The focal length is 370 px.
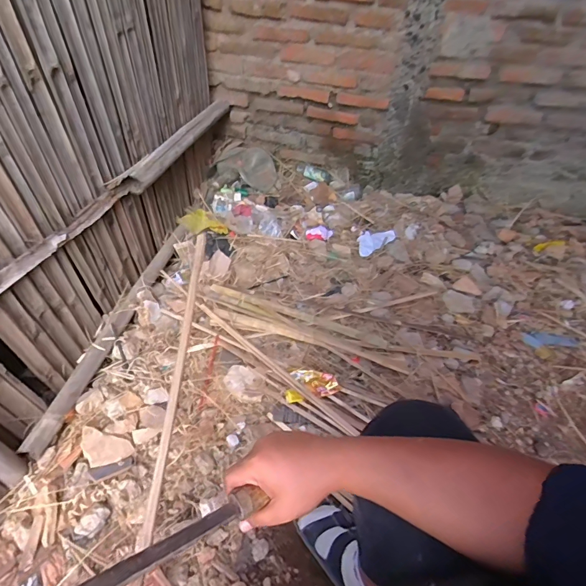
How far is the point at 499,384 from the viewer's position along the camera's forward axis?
1.03 meters

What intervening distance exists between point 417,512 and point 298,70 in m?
1.55

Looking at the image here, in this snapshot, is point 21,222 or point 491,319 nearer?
point 21,222

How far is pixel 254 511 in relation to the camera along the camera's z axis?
0.40 m

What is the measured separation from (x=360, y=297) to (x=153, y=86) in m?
0.89

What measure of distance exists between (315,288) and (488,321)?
0.55 meters

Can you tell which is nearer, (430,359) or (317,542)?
(317,542)

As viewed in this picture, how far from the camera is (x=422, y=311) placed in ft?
3.81

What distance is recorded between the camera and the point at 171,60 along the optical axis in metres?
1.18

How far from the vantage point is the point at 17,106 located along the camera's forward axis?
2.253ft

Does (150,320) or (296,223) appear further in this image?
(296,223)

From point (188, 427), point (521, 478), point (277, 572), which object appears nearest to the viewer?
point (521, 478)

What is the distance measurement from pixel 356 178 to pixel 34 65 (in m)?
1.24

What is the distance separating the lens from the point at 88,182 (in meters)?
0.90

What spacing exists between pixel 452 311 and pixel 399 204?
58.0 centimetres

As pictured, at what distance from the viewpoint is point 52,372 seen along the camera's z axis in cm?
85.2

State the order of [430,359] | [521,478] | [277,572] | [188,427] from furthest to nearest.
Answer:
[430,359], [188,427], [277,572], [521,478]

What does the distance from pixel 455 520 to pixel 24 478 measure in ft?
2.63

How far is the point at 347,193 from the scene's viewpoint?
1583 mm

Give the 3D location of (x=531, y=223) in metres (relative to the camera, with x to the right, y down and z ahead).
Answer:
(0.959, -0.279, 1.501)

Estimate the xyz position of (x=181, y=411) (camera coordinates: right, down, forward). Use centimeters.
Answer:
(-27.1, 28.8, 90.6)

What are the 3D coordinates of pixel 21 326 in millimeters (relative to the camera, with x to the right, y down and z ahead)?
(-550, 67, 757)

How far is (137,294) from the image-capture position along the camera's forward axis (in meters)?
1.06
